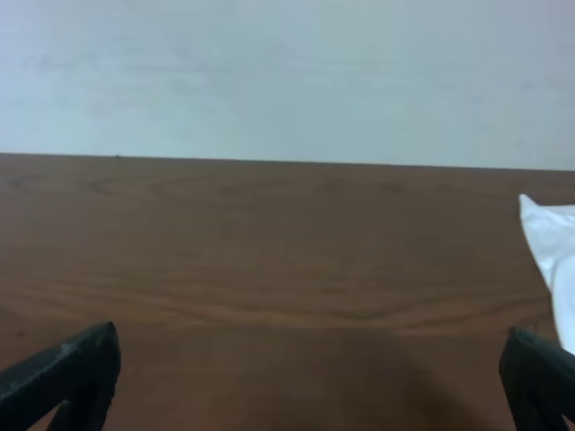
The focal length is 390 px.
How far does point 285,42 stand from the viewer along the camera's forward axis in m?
0.512

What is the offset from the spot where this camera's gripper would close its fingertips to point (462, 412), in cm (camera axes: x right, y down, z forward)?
(11.2, 9.8, 15.8)

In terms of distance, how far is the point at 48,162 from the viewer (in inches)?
24.59

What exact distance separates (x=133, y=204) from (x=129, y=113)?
0.558ft

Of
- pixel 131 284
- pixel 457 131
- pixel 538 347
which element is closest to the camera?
pixel 538 347

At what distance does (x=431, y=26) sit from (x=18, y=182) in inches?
23.52

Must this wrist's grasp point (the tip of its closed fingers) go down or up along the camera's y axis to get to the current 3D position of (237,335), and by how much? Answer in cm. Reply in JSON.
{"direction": "down", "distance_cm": 6.3}

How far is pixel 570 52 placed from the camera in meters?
0.475

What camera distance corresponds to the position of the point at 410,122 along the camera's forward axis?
54.9cm

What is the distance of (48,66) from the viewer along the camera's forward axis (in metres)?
0.569

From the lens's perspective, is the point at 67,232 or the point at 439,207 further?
the point at 439,207

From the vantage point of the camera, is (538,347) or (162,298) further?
(162,298)

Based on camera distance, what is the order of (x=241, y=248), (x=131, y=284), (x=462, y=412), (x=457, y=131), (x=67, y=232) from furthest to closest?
(x=457, y=131)
(x=67, y=232)
(x=241, y=248)
(x=131, y=284)
(x=462, y=412)

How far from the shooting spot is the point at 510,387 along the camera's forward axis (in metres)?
0.088

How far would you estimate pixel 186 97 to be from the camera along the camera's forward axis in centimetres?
56.9

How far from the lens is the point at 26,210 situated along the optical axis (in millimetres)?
496

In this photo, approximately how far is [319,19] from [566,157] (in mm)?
416

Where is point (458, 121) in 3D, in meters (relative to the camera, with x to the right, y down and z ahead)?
(0.245, -0.135, 0.541)

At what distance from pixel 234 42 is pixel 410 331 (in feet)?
1.385

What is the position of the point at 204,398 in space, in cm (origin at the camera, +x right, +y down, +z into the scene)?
(-5.7, 12.5, 27.0)

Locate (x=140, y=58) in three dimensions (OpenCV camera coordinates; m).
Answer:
(-0.202, -0.218, 0.547)

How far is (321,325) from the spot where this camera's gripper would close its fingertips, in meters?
0.237

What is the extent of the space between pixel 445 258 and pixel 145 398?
30.2 centimetres

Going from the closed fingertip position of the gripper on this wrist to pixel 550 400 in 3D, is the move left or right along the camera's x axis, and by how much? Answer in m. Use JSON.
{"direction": "right", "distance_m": 0.047}

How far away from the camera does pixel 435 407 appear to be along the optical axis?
0.257m

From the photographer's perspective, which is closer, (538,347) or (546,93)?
(538,347)

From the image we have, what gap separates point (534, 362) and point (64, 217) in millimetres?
514
